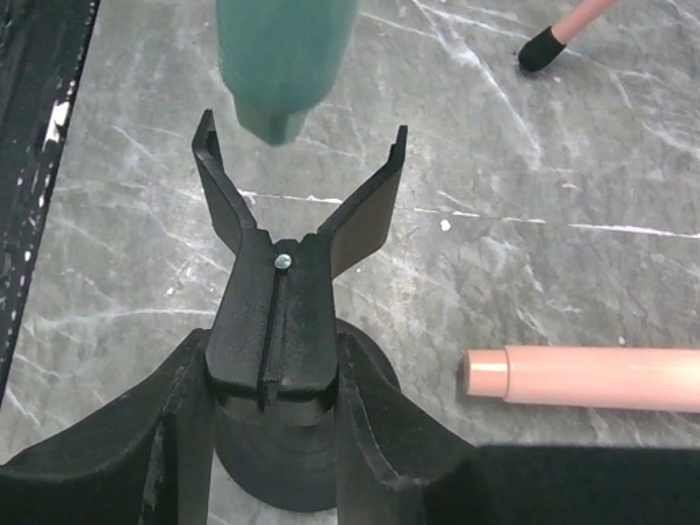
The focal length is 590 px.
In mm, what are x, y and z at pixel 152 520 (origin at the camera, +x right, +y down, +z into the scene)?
(-28, 37, 82)

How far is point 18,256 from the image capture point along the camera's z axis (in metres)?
0.36

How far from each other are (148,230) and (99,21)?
166mm

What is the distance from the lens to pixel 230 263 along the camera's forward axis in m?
0.36

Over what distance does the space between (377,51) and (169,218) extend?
0.18m

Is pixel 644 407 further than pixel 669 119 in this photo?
No

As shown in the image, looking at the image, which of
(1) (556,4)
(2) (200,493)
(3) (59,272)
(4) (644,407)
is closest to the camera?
(2) (200,493)

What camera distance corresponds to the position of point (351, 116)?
392mm

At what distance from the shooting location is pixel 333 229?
148 millimetres

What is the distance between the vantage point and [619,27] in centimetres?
41.5

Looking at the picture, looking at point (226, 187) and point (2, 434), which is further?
point (2, 434)

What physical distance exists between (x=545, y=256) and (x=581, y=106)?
10.6 centimetres

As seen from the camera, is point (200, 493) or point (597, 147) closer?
point (200, 493)

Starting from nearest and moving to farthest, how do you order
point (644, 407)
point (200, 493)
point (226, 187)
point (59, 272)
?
point (200, 493) → point (226, 187) → point (644, 407) → point (59, 272)

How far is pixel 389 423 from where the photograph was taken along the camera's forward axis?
8.8cm

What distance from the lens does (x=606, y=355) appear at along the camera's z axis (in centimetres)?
32.5

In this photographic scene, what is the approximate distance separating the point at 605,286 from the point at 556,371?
76 millimetres

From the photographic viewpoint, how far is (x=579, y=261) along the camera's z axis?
369 mm

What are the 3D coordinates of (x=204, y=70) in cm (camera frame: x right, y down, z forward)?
(-10.0, -13.2, 39.9)

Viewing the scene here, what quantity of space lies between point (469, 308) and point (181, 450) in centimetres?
27.8

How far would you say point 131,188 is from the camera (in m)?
0.37

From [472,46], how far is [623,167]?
126mm

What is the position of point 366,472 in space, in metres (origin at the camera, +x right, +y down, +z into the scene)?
(0.002, 0.031, 0.086)
